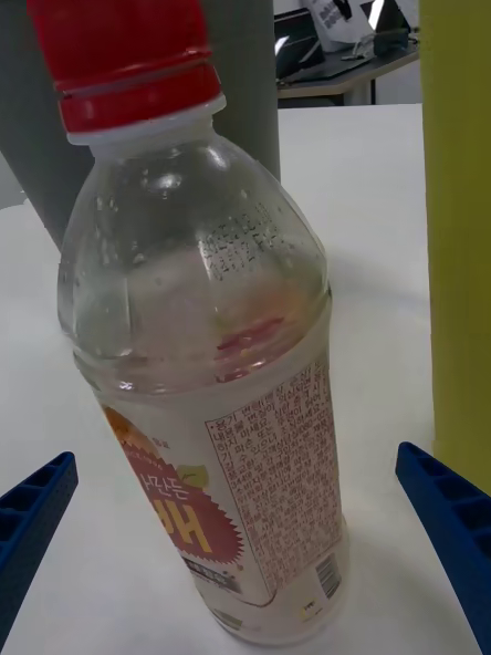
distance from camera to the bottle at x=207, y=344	9 centimetres
